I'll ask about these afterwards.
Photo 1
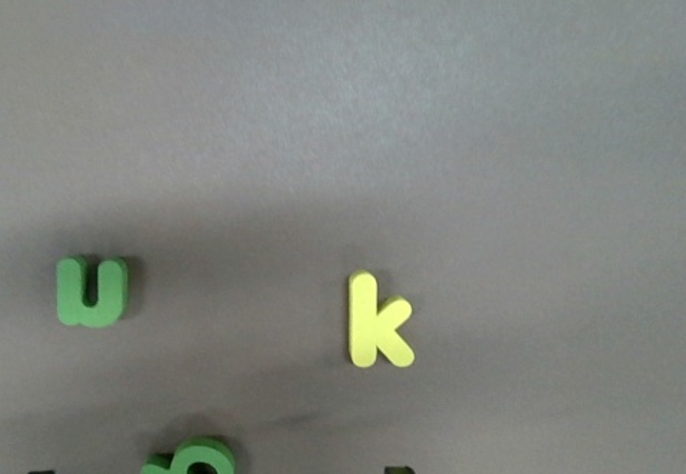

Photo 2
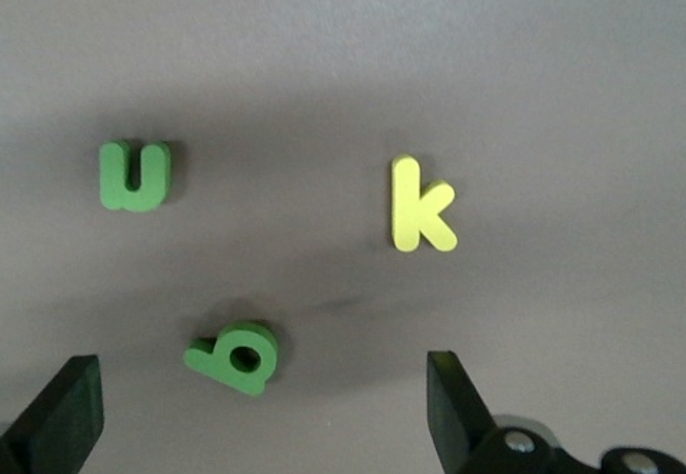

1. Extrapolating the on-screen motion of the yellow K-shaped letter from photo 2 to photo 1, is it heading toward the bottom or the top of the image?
the bottom
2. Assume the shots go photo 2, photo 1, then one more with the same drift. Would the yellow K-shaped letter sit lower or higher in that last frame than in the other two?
lower
